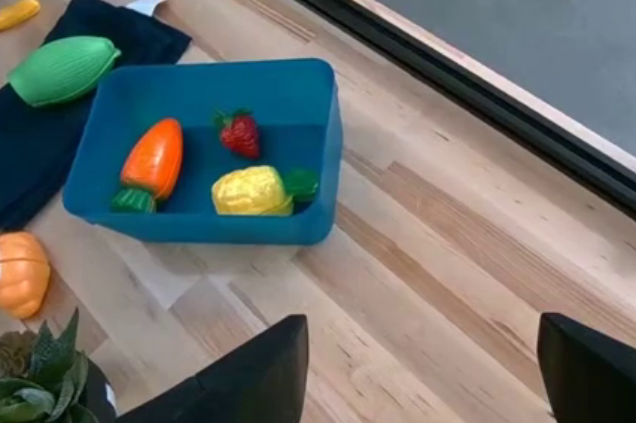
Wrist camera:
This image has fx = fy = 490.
If the blue tupperware were moved halfway toward the carrot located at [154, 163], would it then be left of the carrot in the camera's view?
a. yes
b. no
b
If a cursor moved straight across the picture from left to right, would it pass the carrot before the blue tupperware?
a. yes
b. no
a
